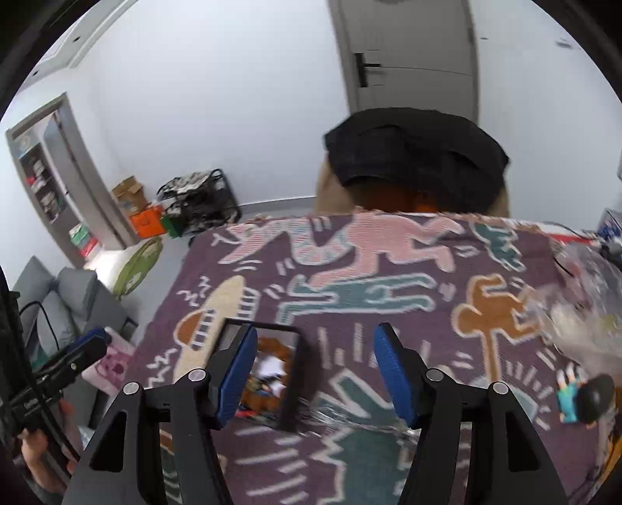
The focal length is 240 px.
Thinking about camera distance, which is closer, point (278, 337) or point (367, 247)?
point (278, 337)

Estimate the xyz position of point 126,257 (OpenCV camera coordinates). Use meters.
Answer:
(-2.088, -0.109, 2.062)

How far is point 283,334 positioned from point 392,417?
0.162 meters

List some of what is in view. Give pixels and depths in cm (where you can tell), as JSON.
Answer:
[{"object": "bracelet", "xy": [278, 347]}, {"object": "box", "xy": [294, 383], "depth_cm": 23.6}]

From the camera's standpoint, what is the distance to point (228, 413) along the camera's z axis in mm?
69

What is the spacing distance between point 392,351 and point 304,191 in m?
1.846

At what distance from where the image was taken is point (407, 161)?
20.34 inches

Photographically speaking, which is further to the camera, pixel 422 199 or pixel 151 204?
pixel 151 204

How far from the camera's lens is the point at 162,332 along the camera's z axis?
0.352 metres

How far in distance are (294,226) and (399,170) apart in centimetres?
29.7

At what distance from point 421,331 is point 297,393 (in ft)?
0.576

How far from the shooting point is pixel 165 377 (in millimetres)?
296

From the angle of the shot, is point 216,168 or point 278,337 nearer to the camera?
point 278,337

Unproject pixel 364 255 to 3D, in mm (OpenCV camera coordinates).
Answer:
(83, -21, 400)

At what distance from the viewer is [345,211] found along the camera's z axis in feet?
1.966

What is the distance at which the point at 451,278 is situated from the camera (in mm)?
331

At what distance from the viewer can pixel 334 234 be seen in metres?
0.434

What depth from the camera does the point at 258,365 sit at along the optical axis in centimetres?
29.5
